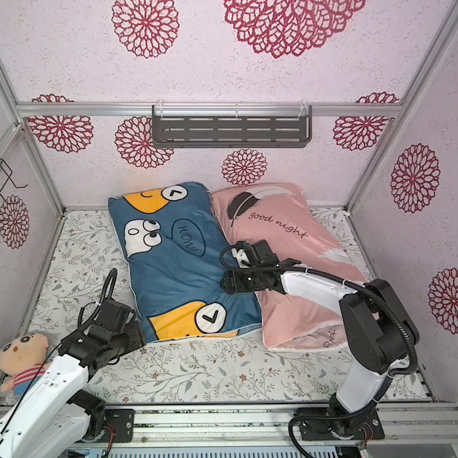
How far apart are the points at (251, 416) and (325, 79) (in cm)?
96.0
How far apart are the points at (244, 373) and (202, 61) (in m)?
0.874
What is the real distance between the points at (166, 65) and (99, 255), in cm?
64.9
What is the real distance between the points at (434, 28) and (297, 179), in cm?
55.1
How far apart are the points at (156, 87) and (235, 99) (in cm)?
24.4
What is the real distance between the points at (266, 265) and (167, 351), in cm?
38.3
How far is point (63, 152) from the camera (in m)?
1.079
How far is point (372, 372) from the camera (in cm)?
50.8
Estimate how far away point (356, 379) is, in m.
0.589
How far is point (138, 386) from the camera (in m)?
0.818
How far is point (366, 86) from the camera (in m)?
0.915
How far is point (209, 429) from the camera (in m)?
0.757
